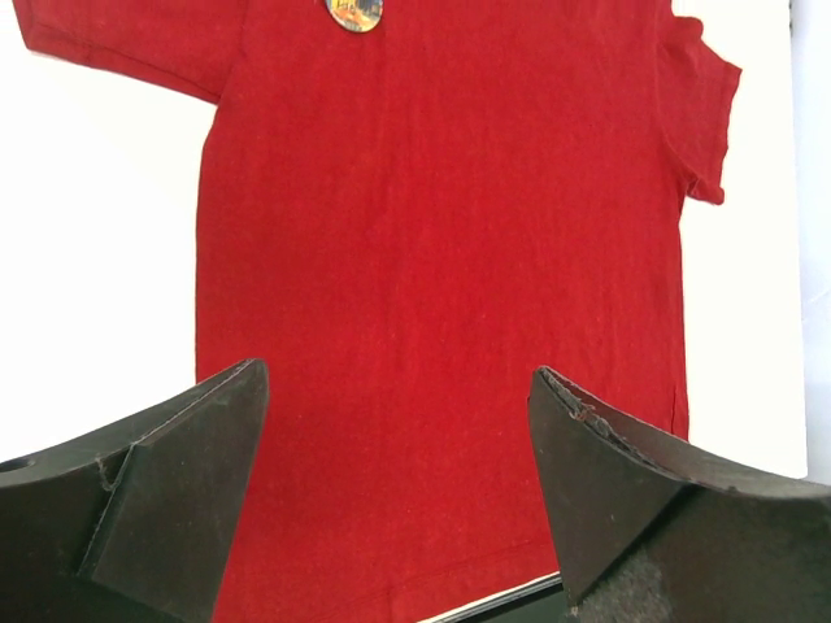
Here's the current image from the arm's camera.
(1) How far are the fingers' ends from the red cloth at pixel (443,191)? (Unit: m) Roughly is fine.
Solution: 0.28
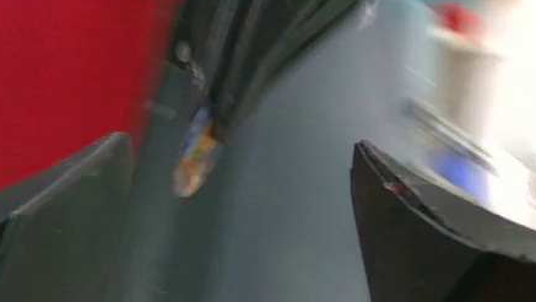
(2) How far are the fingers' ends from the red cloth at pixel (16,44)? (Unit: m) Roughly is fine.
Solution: 0.36
